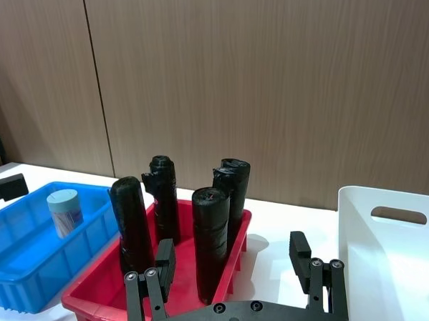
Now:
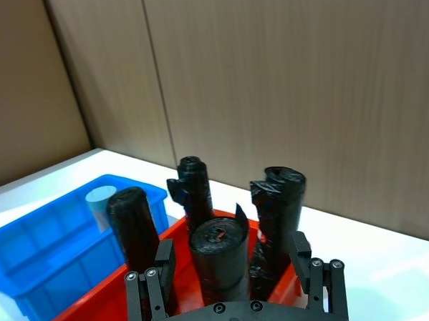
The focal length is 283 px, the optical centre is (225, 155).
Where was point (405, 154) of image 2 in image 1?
[301, 151]
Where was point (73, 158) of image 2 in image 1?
out of view
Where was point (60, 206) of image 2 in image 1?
[11, 213]
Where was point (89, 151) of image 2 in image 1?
[1, 166]
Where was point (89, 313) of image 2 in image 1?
[94, 281]
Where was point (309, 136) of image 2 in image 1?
[237, 141]
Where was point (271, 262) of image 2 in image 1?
[227, 226]
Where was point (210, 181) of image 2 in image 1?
hidden
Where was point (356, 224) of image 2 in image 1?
[272, 204]
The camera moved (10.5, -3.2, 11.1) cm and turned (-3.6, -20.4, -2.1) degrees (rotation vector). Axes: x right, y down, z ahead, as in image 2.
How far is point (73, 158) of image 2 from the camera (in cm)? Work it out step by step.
Same point in image 1: out of view, so can't triangulate
Depth ~ 88.0 cm
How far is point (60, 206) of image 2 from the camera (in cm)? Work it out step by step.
Same point in image 1: (11, 213)
Lens distortion: small
Without the rotation = (11, 213) rotated by (3.6, 20.4, 2.1) degrees = (140, 182)
Parallax in x = 140 - 60 = 80 px
Pixels from centre = 140 - 225 = -85 px
Depth = (focal length * move right - pixels from centre * move ahead) / parallax = (283 * 10.5 - (-85) * 11.1) / 80 = (2971.5 - (-943.5)) / 80 = 3915 / 80 = 48.9 cm
